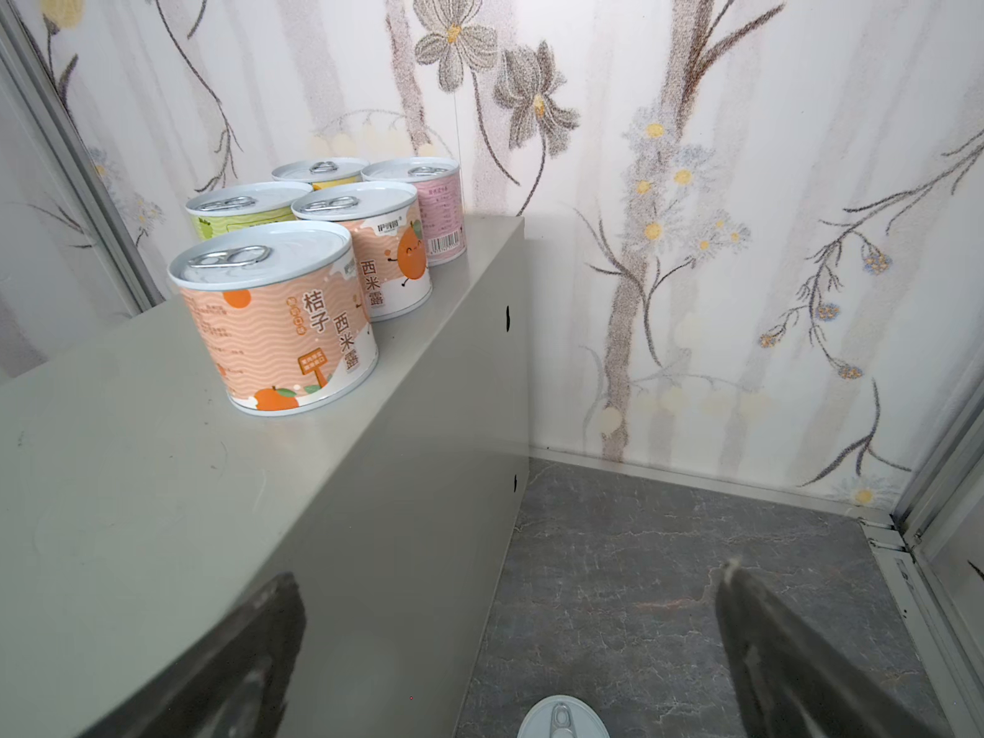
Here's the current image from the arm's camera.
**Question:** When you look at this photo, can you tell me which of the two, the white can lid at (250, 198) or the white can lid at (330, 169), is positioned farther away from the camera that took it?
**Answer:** The white can lid at (330, 169)

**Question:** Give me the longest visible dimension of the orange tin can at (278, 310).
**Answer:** 9.6cm

